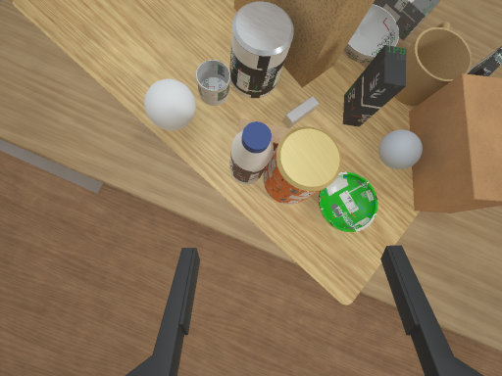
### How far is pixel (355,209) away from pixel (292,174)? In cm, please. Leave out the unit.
16.1

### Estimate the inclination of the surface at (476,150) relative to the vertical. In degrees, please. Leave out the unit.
90

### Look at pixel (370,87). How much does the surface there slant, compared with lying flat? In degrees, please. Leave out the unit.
90

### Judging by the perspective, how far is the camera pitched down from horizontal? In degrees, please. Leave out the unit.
77

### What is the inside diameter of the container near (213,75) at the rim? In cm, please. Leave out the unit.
4.4

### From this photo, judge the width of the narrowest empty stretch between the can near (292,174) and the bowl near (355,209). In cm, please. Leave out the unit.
0.8

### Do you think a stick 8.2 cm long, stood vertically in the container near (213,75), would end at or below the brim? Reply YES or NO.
NO

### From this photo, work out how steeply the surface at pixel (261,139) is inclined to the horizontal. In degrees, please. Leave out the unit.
0

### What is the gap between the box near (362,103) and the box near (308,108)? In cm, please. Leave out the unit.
4.6

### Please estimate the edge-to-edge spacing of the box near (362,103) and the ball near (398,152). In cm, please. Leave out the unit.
3.4

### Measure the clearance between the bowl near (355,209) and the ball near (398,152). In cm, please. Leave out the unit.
3.8

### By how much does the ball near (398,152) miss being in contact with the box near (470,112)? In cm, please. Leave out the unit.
0.8

